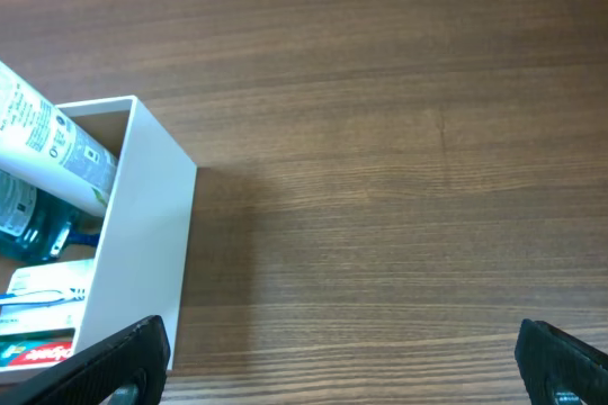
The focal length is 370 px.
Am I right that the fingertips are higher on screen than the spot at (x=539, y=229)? no
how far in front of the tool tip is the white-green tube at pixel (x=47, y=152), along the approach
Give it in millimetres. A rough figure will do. 157 millimeters
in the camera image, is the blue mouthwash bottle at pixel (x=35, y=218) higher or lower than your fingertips higher
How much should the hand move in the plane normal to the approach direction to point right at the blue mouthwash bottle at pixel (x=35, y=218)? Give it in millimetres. left: 264 millimeters / down: 67 millimeters
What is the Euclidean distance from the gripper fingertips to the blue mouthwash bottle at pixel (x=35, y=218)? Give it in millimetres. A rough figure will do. 335 millimeters
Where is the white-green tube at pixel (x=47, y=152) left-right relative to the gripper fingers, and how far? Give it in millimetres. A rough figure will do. left: 201 millimeters
